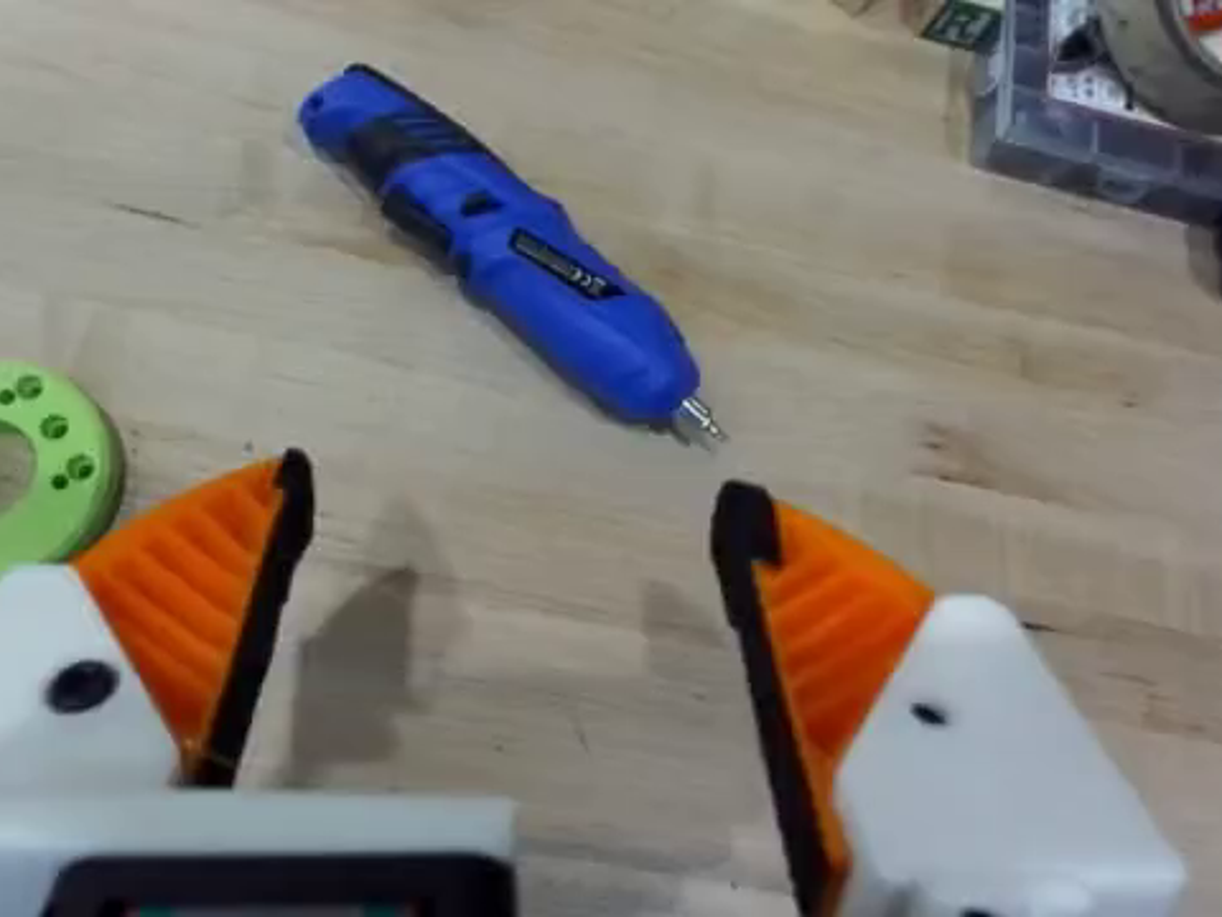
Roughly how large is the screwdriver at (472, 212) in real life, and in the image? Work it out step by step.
Physical size ≈ 22.4 cm
Opposite edges: (332, 79), (714, 442)
Apparent size = √((714 - 332)² + (442 - 79)²) = 527 px
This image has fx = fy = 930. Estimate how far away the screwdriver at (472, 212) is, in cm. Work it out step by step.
Distance from the camera = focal length · physical size / apparent size = 930 · 22.4 / 527 = 39.5 cm
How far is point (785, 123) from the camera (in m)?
0.455
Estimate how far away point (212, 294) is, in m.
0.395
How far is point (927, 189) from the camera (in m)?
0.454
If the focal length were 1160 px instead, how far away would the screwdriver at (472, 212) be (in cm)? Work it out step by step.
Distance from the camera = focal length · physical size / apparent size = 1160 · 22.4 / 527 = 49.3 cm
